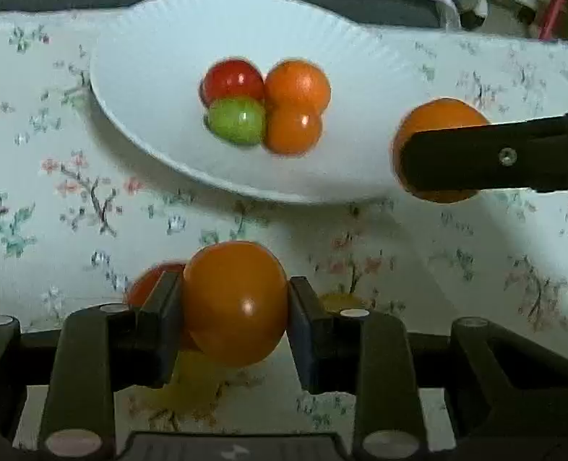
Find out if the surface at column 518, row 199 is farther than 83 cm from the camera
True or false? False
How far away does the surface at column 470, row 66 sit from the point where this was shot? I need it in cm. Around 46.7 cm
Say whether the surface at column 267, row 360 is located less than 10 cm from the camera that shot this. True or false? False
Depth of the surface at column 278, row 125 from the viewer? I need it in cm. Around 29.7 cm
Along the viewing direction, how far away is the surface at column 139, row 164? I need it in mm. Around 289 mm
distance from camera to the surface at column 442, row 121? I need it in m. Around 0.164 m
